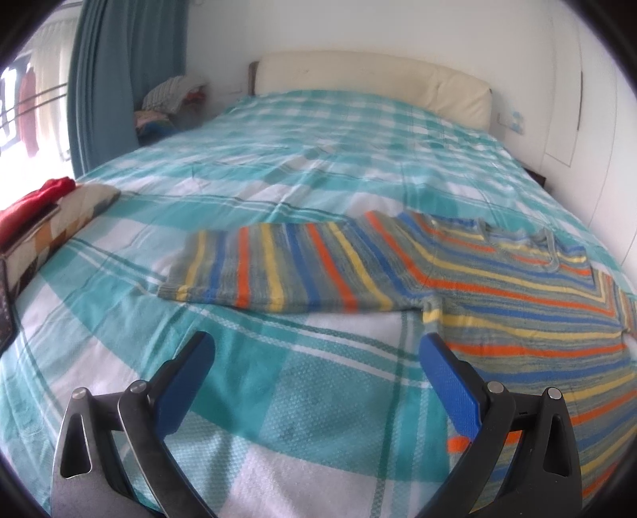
Which lies at the greater depth: the spot at pixel (298, 346) or the cream headboard near (374, 80)?
The cream headboard near (374, 80)

Where in the image do you see the small striped sweater, and how far from the camera (in metres)?
(498, 295), 0.203m

Straight-line distance, the spot at pixel (294, 258) to the spot at pixel (265, 232)?
Roughly 0.054m

Locate a teal plaid bed and estimate the distance from the camera (metres).
(319, 167), 0.468m

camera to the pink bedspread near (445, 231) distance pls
I can't find the pink bedspread in this picture.

